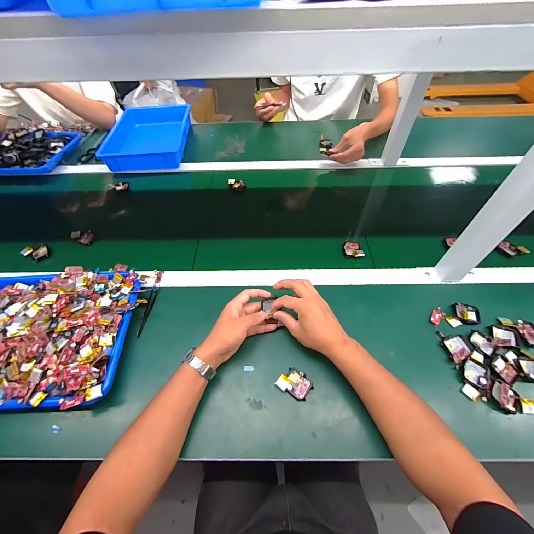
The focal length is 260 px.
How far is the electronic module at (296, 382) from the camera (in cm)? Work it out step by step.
Opposite edges: (280, 374), (309, 392)
Physical size ≈ 5.6 cm
Apparent size = √((309 − 280)² + (392 − 374)²) = 34 px
Depth = focal length × physical size / apparent size = 260 × 5.6 / 34 = 42.8 cm
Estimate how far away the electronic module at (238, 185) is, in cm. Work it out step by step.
Opposite edges: (227, 184), (246, 186)
Physical size ≈ 5.6 cm
Apparent size = √((246 − 227)² + (186 − 184)²) = 19 px
Depth = focal length × physical size / apparent size = 260 × 5.6 / 19 = 76.6 cm
